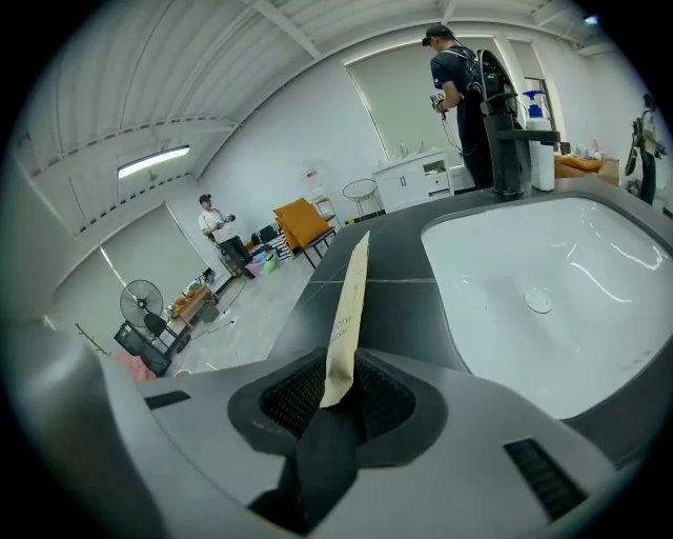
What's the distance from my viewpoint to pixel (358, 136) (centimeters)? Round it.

203 centimeters.

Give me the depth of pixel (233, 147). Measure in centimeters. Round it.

246 centimeters.

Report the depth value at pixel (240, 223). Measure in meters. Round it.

3.56 meters.

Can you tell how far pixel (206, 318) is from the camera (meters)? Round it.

2.26 meters.

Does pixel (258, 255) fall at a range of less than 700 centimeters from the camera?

Yes.

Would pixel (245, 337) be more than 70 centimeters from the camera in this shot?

Yes.

